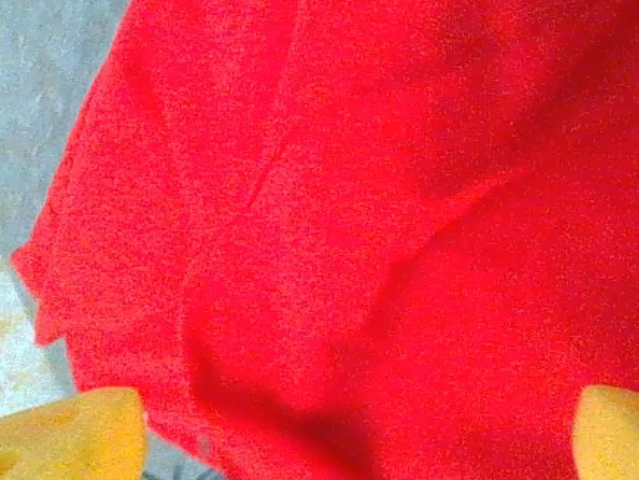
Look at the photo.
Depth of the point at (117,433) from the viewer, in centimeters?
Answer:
It's about 8.8 cm away.
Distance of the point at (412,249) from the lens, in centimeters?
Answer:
About 13.8 cm from the camera.
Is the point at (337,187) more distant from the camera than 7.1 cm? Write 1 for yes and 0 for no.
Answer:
1
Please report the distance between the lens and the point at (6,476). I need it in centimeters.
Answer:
Somewhere near 6.9 cm.
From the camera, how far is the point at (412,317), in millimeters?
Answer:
Its depth is about 146 mm.
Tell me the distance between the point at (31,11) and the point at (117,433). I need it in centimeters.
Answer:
roughly 31.6 cm
